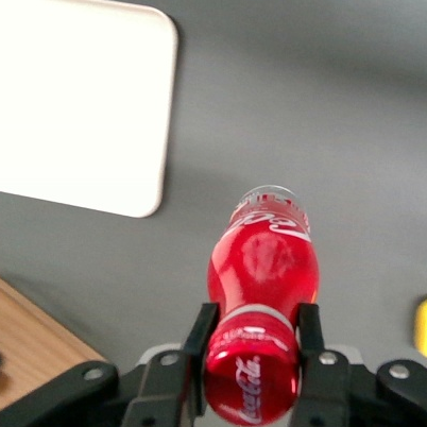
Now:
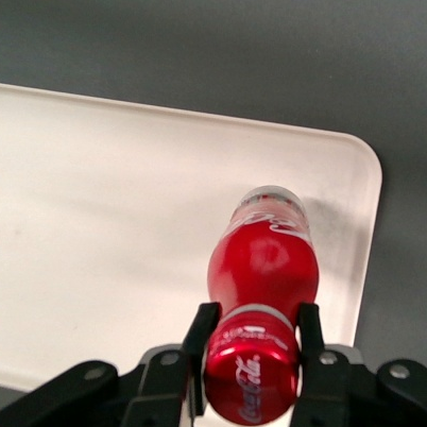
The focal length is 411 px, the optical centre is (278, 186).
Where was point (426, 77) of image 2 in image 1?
out of view
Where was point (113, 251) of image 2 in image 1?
[12, 92]
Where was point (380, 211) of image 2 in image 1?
[175, 63]
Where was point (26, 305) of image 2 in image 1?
out of view
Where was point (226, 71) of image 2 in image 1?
out of view
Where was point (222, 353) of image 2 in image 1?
moved
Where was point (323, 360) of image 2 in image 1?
on the gripper
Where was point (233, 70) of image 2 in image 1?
out of view
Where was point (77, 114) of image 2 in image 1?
out of view
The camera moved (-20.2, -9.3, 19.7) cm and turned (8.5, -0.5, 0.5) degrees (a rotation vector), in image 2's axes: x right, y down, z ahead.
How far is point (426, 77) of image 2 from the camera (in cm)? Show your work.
Same point in image 1: out of view, so can't triangulate
Depth ≈ 30.9 cm
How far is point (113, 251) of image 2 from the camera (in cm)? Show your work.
Same point in image 1: (12, 92)
Lens distortion: small
With the camera's turn undone = (12, 92) rotated by (-8.5, 0.5, -0.5) degrees = (22, 157)
Parallax in y = 157 − 251 = -94 px
Pixels from centre = 157 − 186 = -29 px
Depth = (focal length × move down − pixels from centre × move ahead) ÷ parallax = (411 × (-9.3) − (-29) × 19.7) ÷ (-94) = (-3822.3 − (-571.3)) ÷ (-94) = -3251 ÷ (-94) = 34.6 cm
